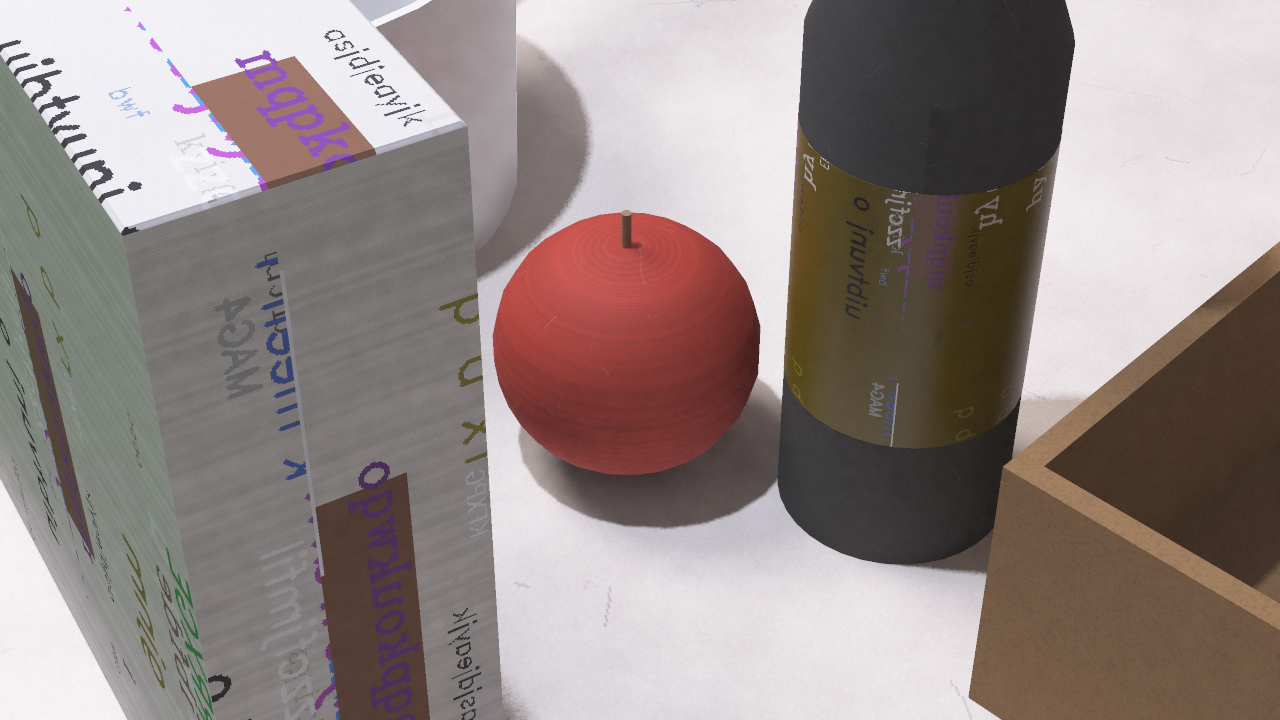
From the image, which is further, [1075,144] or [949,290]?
[1075,144]

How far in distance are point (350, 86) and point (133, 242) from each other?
49mm

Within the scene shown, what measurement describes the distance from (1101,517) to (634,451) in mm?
132

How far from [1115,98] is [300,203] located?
0.428m

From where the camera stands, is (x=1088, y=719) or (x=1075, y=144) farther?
(x=1075, y=144)

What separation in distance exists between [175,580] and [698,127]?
34.5 centimetres

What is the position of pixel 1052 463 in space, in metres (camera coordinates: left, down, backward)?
(-0.089, 0.022, -0.468)

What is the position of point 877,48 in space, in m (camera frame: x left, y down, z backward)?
(-0.050, -0.066, -0.458)

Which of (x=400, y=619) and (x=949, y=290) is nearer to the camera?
(x=400, y=619)

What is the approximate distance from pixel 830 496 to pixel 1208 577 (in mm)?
122

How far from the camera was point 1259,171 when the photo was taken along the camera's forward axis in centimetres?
67.7

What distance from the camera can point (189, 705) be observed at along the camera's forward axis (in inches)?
16.51

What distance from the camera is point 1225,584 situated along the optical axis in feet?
1.437

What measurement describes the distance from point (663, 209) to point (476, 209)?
0.061 metres

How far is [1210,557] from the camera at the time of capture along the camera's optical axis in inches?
21.43

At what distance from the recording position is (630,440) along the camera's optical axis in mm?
538

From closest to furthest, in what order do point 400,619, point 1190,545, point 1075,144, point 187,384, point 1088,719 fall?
1. point 187,384
2. point 400,619
3. point 1088,719
4. point 1190,545
5. point 1075,144

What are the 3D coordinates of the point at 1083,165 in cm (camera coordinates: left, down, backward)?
(-13.9, -6.1, -68.0)

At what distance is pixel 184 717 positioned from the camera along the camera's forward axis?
430mm

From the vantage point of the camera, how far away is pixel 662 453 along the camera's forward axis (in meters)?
0.544

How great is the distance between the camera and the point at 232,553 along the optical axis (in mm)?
376

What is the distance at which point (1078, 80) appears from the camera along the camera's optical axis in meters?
0.717

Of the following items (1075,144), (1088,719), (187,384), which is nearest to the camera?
(187,384)
